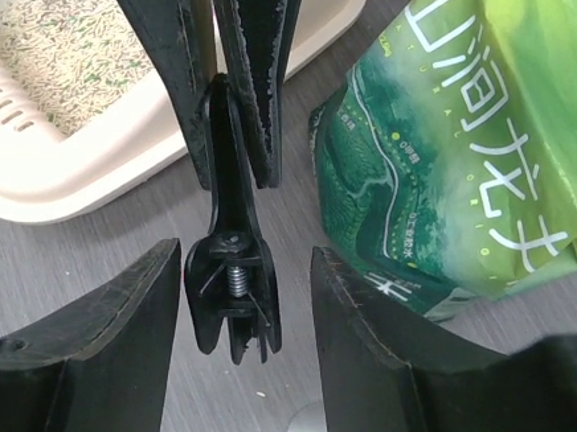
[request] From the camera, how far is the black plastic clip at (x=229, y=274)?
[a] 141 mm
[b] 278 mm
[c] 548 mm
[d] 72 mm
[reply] a
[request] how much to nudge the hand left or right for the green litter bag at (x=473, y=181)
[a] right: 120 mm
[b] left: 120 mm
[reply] a
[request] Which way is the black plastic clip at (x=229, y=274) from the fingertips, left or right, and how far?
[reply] Left: 4 mm.
